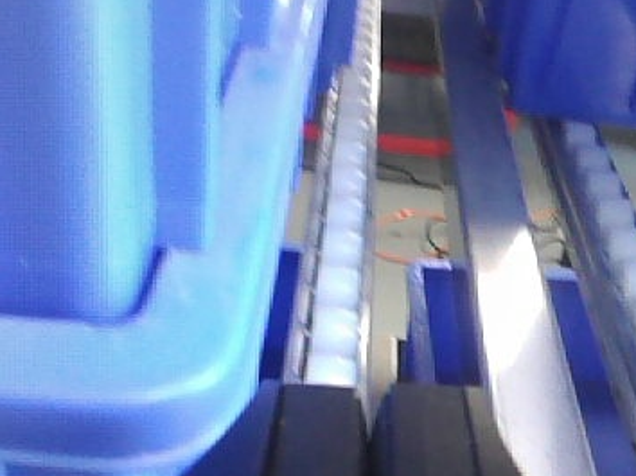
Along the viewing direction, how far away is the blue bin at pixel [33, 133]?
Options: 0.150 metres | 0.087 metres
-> 0.150 metres
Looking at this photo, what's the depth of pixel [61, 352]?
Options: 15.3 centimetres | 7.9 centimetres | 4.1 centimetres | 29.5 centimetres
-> 15.3 centimetres
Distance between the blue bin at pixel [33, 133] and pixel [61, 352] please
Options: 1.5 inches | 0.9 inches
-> 1.5 inches
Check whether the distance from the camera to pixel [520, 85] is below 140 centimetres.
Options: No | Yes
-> Yes
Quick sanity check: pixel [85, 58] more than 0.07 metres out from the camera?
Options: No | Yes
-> Yes
